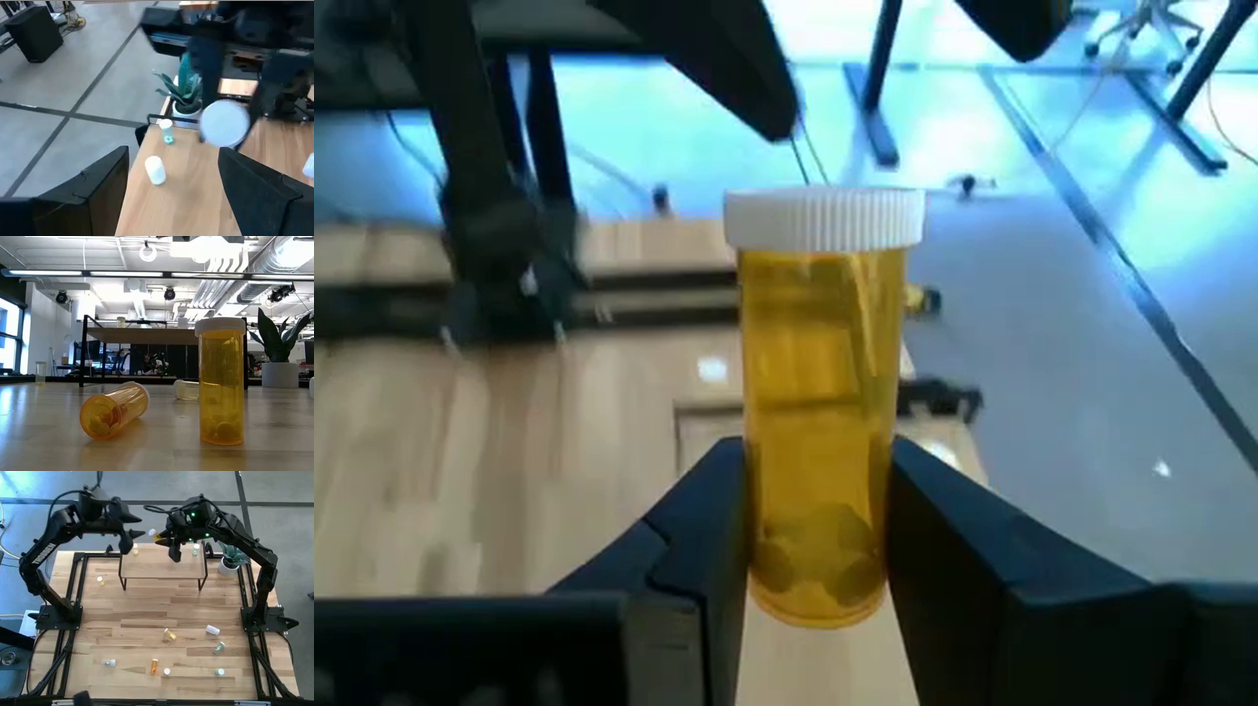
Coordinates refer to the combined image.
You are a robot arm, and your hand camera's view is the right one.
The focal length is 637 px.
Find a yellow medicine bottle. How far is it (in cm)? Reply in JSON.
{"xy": [824, 392], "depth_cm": 8.7}
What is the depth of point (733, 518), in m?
0.078
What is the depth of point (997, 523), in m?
0.072
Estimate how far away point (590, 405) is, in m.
0.604
